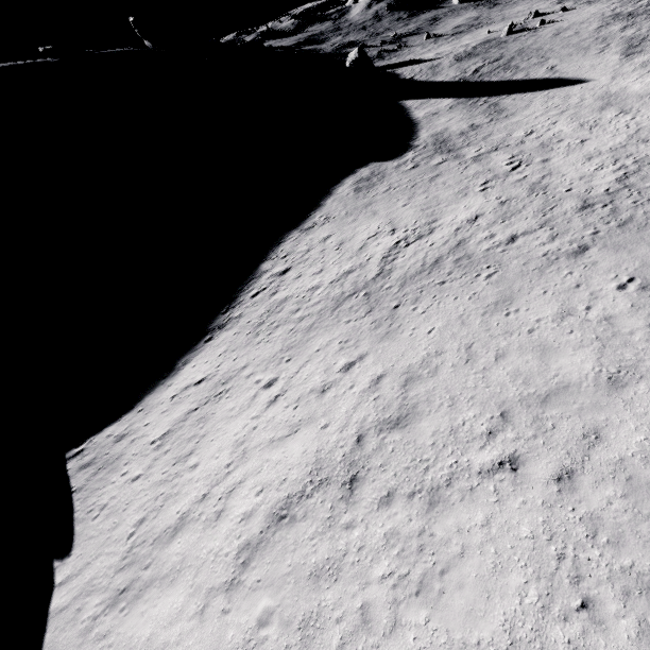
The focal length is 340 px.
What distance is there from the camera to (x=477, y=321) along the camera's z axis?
12.5 m

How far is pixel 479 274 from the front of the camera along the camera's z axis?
47.4 ft

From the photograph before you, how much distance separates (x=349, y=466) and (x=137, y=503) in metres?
7.77

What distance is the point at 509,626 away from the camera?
643cm

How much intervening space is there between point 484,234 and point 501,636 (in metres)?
15.2

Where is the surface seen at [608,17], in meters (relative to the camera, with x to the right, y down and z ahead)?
(33.08, -36.01, 39.69)

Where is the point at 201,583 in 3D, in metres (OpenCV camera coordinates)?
(-3.30, 6.89, 9.13)

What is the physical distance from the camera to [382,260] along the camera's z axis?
59.2 feet

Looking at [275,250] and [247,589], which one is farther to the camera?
[275,250]

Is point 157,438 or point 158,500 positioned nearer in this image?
point 158,500

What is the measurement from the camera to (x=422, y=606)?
7111 millimetres

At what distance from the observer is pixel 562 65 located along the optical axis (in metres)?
33.6

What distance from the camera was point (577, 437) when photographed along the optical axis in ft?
27.7

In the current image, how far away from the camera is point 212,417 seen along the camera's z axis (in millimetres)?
13970

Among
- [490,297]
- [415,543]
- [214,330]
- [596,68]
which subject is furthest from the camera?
[596,68]

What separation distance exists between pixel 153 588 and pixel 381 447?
24.5 feet

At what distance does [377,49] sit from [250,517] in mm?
98886

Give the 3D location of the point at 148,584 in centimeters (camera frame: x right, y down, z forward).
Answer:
(-499, 731, 962)

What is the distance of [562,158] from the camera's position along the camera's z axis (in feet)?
67.2

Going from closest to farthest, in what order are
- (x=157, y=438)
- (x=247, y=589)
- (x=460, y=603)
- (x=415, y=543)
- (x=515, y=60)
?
(x=460, y=603) < (x=415, y=543) < (x=247, y=589) < (x=157, y=438) < (x=515, y=60)

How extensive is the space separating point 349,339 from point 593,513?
914 centimetres

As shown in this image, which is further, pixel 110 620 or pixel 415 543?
pixel 110 620

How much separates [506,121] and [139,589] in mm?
37743
